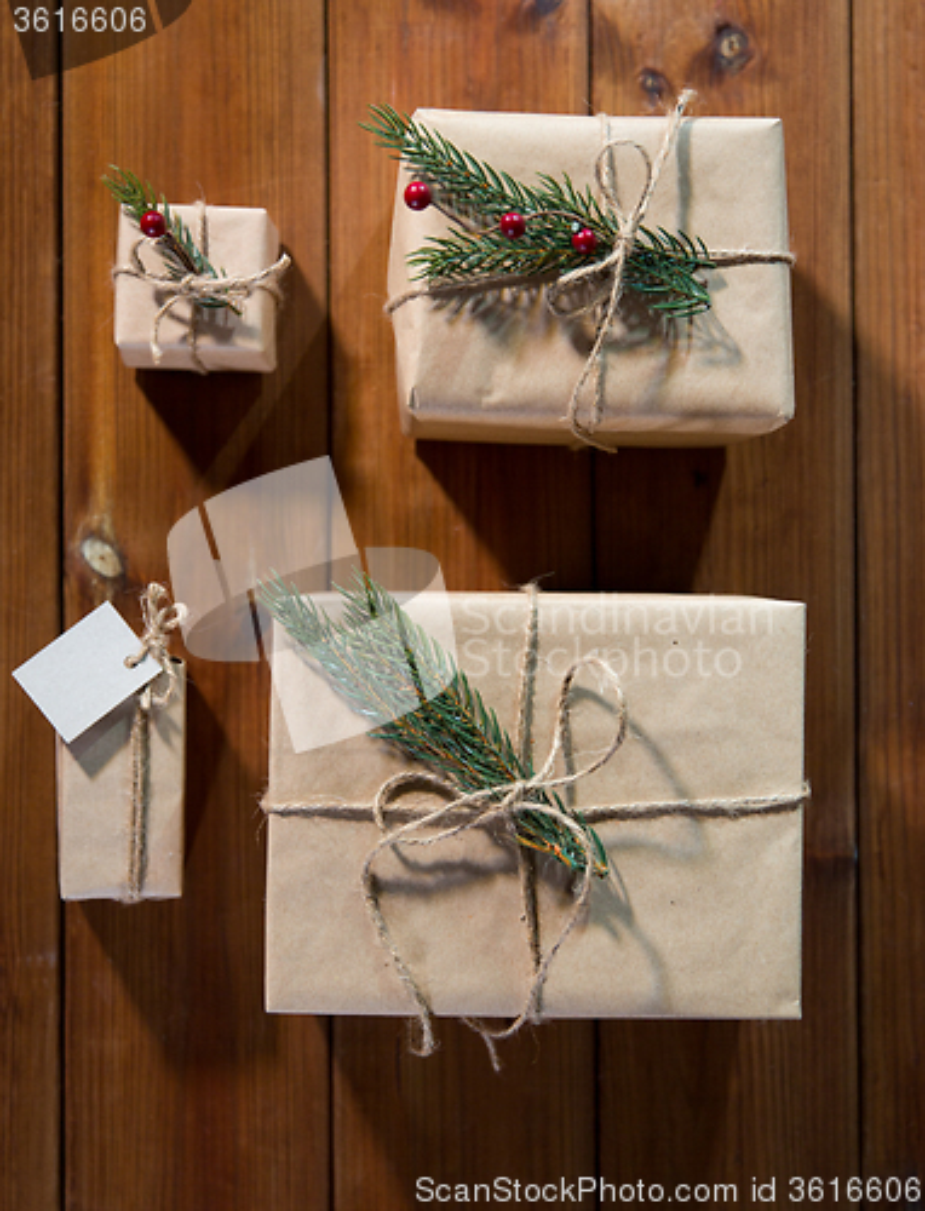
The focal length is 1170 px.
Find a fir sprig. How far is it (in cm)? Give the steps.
Location: (543, 226)
Edge pixels: (364, 127), (708, 294)
Size in pixels = √((708 − 364)² + (294 − 127)²) = 382 px
True size ≈ 15.8 cm
Depth = focal length × true size ÷ size in pixels = 1170 × 15.8 ÷ 382 = 48.4 cm
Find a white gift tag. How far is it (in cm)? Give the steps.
Location: (85, 672)
Edge pixels: (39, 708), (134, 633)
Size in pixels = √((134 − 39)² + (708 − 633)²) = 121 px
True size ≈ 5.4 cm
Depth = focal length × true size ÷ size in pixels = 1170 × 5.4 ÷ 121 = 52.2 cm
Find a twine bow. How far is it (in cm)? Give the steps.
Location: (599, 270)
Edge pixels: (565, 420), (696, 95)
Size in pixels = √((696 − 565)² + (420 − 95)²) = 350 px
True size ≈ 14.6 cm
Depth = focal length × true size ÷ size in pixels = 1170 × 14.6 ÷ 350 = 48.8 cm
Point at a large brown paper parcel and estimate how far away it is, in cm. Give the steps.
Location: (664, 870)
Edge pixels: (267, 953), (800, 739)
Size in pixels = √((800 − 267)² + (953 − 739)²) = 574 px
True size ≈ 23.7 cm
Depth = focal length × true size ÷ size in pixels = 1170 × 23.7 ÷ 574 = 48.3 cm
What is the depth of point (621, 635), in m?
0.489
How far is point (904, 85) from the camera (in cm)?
59.3
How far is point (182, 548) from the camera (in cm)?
58.1
